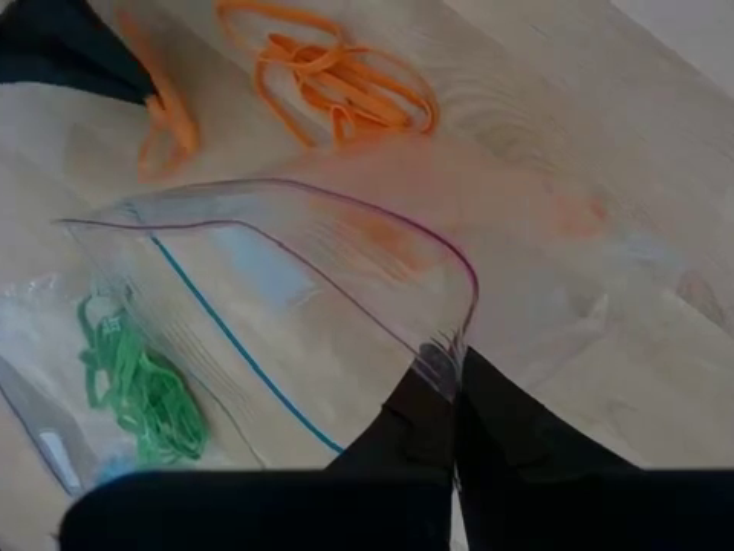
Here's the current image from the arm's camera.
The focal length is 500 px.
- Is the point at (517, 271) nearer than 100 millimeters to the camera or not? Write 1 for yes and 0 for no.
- 0
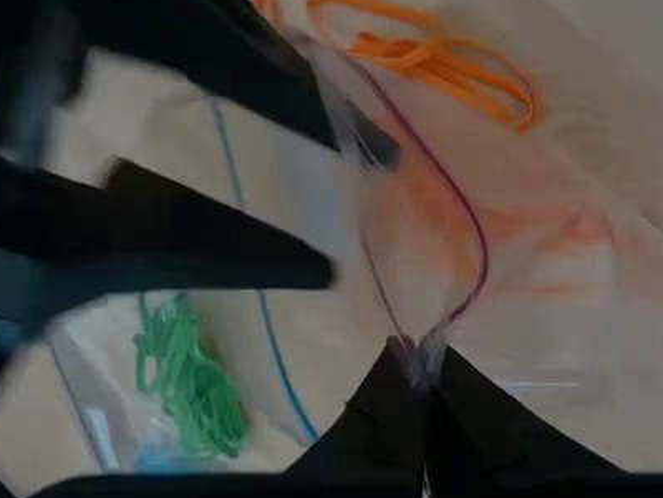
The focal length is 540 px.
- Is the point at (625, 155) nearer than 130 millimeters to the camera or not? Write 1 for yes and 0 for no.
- 0
